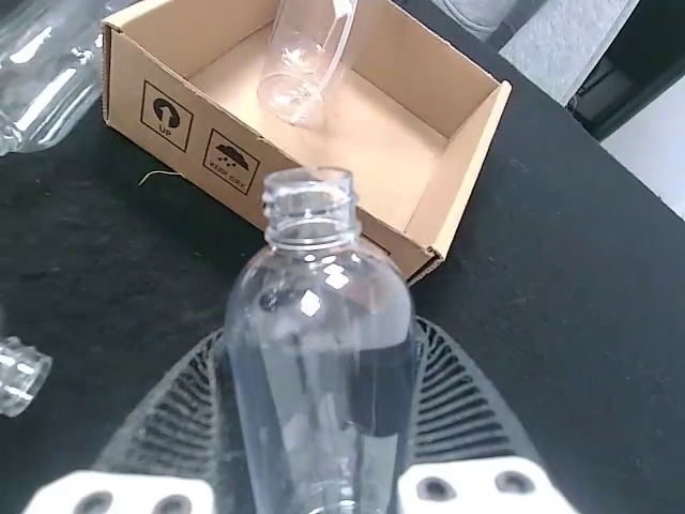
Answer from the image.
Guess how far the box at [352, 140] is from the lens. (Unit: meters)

About 0.266 m.

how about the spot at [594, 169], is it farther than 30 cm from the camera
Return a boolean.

True

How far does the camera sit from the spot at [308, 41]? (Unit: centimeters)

About 23.4 cm.

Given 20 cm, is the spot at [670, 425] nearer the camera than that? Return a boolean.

False

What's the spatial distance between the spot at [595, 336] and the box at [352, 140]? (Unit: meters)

About 0.175 m.

